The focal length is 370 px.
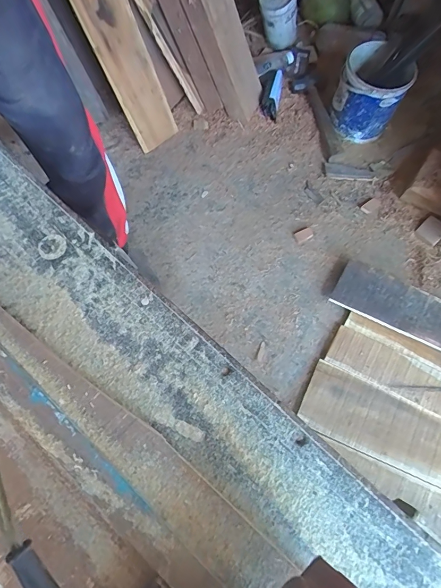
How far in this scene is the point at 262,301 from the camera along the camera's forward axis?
0.949 meters

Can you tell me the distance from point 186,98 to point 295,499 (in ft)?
3.756

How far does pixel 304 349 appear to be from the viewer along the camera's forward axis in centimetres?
90.0

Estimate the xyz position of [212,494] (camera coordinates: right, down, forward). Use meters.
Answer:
(-0.008, 0.188, 0.349)

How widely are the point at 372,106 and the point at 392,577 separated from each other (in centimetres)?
107.6

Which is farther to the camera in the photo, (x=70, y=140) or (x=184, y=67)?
(x=184, y=67)

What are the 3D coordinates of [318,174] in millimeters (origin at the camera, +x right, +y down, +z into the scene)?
(296, -362, 1124)

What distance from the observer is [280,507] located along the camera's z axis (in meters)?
0.364

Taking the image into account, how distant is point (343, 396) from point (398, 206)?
1.925ft

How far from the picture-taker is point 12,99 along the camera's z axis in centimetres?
47.0

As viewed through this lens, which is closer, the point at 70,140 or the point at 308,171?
the point at 70,140

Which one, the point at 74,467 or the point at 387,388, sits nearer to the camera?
the point at 74,467

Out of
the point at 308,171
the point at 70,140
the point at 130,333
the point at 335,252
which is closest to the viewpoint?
the point at 130,333

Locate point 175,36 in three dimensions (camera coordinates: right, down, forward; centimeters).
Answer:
(-12.3, -69.9, 101.1)

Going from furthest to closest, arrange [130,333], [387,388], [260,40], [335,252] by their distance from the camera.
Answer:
1. [260,40]
2. [335,252]
3. [387,388]
4. [130,333]

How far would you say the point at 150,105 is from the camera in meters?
1.043

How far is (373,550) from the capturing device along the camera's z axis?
1.156ft

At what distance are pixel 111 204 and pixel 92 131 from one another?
0.200 m

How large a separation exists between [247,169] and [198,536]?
99.4cm

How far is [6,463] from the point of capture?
0.351m

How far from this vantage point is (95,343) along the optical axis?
1.378 ft

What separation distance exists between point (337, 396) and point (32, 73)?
80.7cm

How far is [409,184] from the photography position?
1054mm
